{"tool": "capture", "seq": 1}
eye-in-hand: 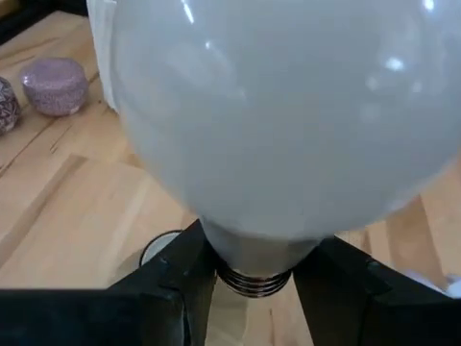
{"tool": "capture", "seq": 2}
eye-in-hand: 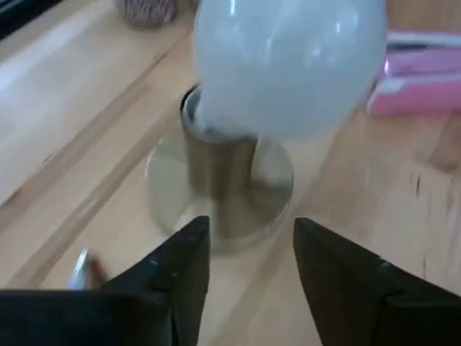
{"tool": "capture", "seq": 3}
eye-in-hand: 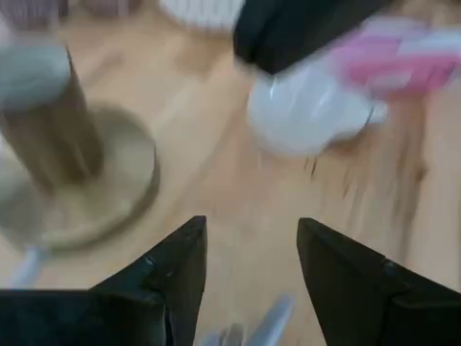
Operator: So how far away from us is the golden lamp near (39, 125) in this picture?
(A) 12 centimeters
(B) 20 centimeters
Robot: (A)
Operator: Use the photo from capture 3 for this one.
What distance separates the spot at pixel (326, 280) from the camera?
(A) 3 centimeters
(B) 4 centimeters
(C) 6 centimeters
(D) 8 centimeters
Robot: (D)
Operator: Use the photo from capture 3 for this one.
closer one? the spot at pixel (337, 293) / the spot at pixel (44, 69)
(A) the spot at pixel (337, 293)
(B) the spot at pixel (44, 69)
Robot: (A)
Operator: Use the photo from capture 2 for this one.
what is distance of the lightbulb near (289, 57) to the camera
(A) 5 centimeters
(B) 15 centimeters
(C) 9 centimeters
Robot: (C)
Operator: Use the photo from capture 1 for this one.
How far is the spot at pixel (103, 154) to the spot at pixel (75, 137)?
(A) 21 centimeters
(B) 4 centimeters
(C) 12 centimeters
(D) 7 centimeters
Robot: (B)
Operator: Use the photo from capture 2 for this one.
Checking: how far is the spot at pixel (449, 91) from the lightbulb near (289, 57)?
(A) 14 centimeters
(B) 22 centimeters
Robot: (B)
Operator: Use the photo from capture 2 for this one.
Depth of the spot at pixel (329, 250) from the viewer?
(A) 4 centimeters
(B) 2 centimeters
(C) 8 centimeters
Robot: (C)
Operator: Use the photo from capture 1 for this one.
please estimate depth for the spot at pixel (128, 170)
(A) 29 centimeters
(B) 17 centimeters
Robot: (A)
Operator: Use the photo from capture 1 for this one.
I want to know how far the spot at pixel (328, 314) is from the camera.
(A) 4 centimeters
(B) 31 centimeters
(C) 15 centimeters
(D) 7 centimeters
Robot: (D)
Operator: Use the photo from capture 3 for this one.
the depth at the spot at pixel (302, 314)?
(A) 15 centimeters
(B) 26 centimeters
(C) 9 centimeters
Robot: (A)
